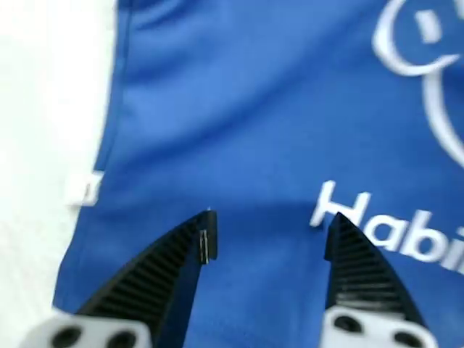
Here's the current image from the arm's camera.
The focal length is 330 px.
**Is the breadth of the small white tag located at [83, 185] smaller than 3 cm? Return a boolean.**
True

